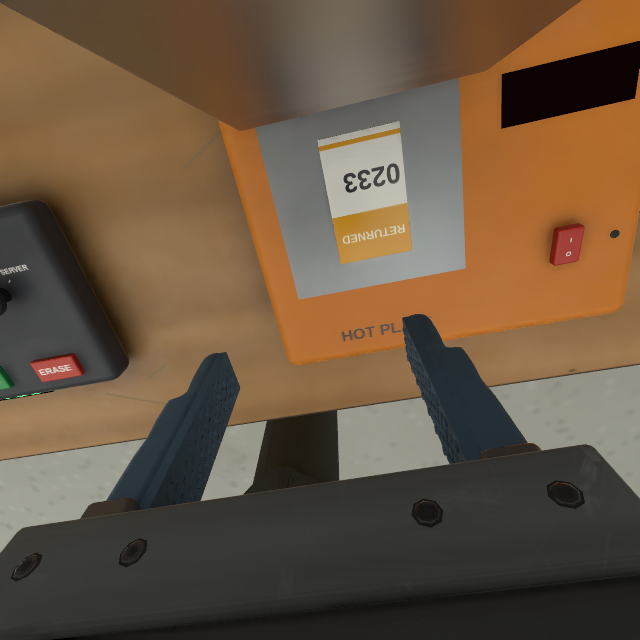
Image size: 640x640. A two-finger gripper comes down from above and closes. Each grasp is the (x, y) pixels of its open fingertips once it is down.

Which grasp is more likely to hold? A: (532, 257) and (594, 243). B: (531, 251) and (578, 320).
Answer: A

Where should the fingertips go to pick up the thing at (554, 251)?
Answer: [[534, 249], [593, 238]]

